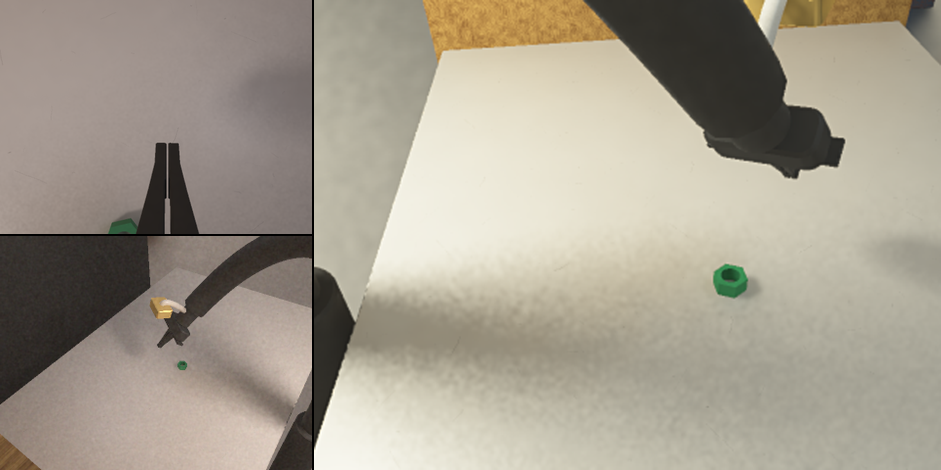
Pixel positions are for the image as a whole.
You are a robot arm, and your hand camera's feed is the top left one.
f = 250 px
To aim directly at the nut at [120, 227], the end effector must shift, in its own camera frame, down.
Along the tool axis, the nut at [120, 227] sits beyond the tool tip by 2.1cm.
The lateral shift required before the jaws line up with the nut at [120, 227] is 3.3cm to the left.
